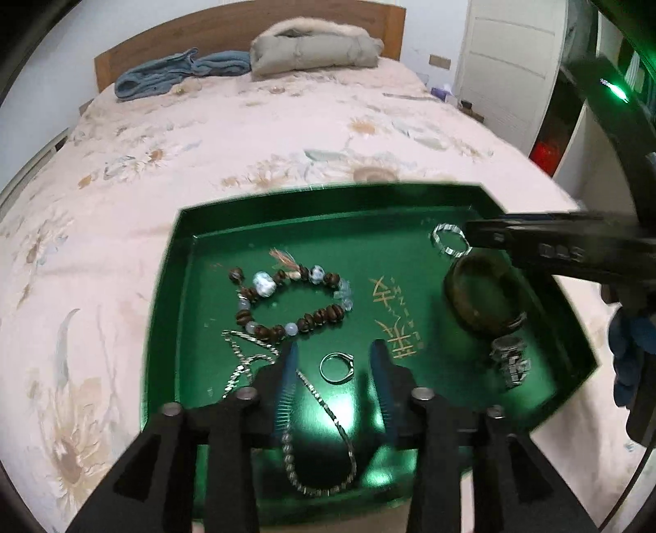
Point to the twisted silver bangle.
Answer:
(449, 240)

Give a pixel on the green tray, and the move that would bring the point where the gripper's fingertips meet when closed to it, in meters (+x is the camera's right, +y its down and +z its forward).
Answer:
(163, 328), offset (-0.105, -0.004, -0.002)

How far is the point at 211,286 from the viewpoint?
17.1 centimetres

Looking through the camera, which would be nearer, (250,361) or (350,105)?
(250,361)

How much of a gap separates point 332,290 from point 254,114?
0.462 meters

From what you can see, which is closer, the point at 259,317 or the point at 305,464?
the point at 305,464

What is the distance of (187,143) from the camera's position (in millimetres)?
335

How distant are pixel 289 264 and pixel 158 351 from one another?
0.103 m

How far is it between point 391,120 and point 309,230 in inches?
14.90

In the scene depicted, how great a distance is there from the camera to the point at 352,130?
1.202 feet

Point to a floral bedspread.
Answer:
(122, 185)

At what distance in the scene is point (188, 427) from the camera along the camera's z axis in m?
0.058

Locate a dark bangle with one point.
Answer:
[479,299]

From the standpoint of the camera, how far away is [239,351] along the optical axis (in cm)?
14.1

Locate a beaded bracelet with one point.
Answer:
[286,304]

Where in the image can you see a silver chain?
(333, 415)

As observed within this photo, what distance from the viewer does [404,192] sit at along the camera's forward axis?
220 millimetres

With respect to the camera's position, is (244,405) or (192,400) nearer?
(244,405)

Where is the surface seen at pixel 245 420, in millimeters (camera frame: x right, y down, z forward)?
(-27, 42, 64)

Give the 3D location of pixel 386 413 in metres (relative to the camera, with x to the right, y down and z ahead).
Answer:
(0.017, 0.044, 0.074)

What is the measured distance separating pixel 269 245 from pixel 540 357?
239 mm

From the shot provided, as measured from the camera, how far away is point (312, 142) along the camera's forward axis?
323 millimetres

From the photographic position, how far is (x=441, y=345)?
0.152 meters
